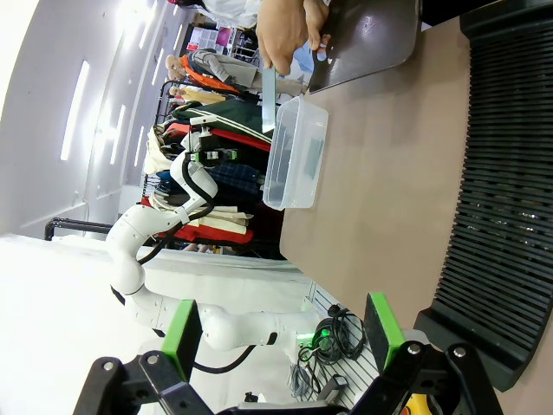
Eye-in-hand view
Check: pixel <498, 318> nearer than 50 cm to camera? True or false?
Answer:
true
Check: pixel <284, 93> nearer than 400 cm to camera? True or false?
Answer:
true
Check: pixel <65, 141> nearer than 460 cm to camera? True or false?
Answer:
true
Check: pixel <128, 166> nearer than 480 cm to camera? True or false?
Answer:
true
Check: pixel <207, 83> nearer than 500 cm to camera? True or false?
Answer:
true
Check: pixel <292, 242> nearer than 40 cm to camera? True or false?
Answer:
false
